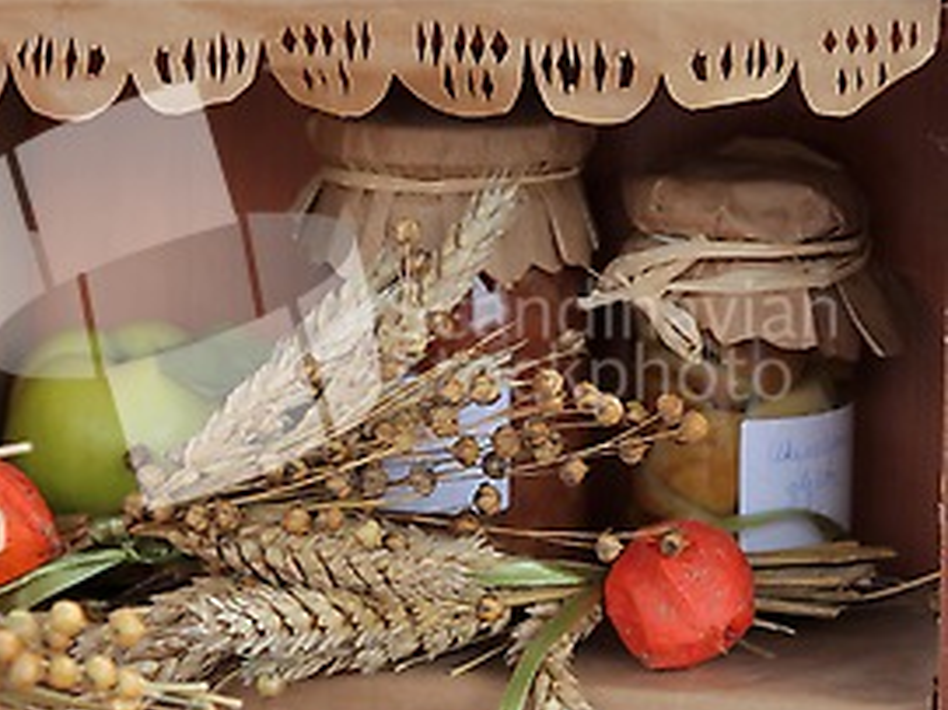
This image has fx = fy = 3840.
camera to the sprig of dried flowers at pixel (323, 526) distance pls
I need it in cm. Number only.
112.1
The jar with green fruit inside at pixel (746, 337) is how far from the camera? I need it in cm. Number only.
114.7
Can you estimate how far the sprig of dried flowers at pixel (323, 526) is from the jar with green fruit inside at pixel (746, 337)? I need it in cm. Number only.
14.0
Estimate how far from the lens the spot at pixel (799, 568) is. I need it in cm. Number only.
116.7
The spot at pixel (599, 631) — depth? I need it in cm. Number only.
116.9
What is the depth value of the spot at pixel (613, 351)? I need it in cm. Number only.
118.6
